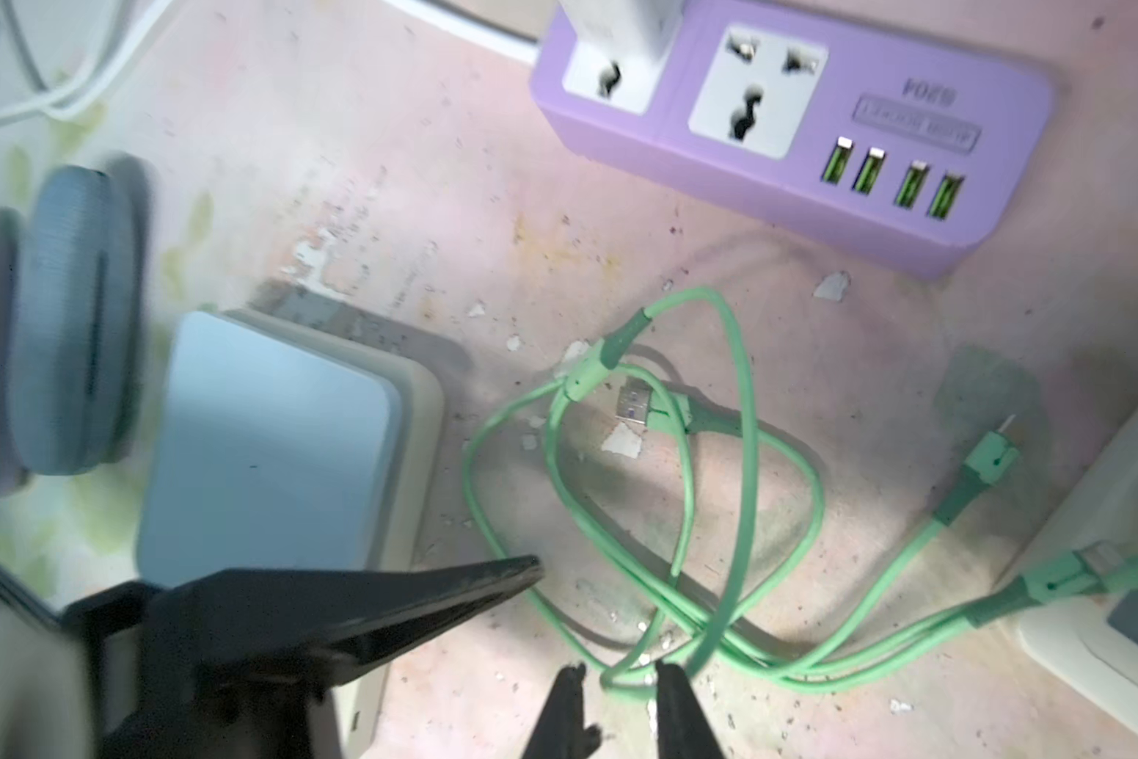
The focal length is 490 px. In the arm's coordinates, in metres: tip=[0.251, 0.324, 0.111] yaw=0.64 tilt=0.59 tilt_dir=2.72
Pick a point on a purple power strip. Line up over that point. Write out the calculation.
Purple power strip: at (946, 107)
Going straight down, the gripper lands at: (693, 558)
Gap right in the picture ≈ 0.078 m
Gap up in the picture ≈ 0.135 m
Picture right, in the arm's axes = (cos(yaw), sin(yaw)) = (cos(0.64), sin(0.64)) = (0.802, 0.597)
Picture up, in the arm's axes = (-sin(yaw), cos(yaw)) = (-0.597, 0.802)
Move = gap right × picture right + gap up × picture up = 0.078 × (0.802, 0.597) + 0.135 × (-0.597, 0.802) = (-0.018, 0.155) m
Target = tip + move = (0.251, 0.324) + (-0.018, 0.155) = (0.233, 0.479) m
Distance to move = √((-0.018)² + 0.155²) = 0.156 m
Lined up already (within 0.02 m)? 0.156 ≥ 0.02, so no
